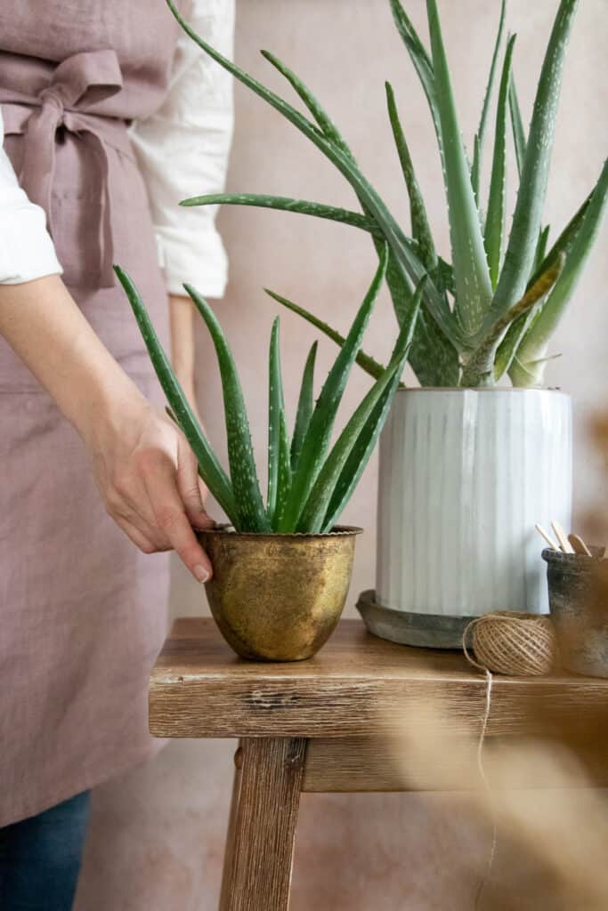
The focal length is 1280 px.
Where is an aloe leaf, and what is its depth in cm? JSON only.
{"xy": [425, 242], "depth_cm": 115.0}
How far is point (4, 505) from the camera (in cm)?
128.5
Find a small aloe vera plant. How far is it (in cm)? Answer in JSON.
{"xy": [309, 447], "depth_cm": 105.3}
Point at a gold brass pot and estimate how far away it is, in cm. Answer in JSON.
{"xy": [278, 590], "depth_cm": 101.9}
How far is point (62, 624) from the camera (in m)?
1.334
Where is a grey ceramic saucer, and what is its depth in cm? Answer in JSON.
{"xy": [411, 624], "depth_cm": 113.7}
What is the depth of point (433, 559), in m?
1.136
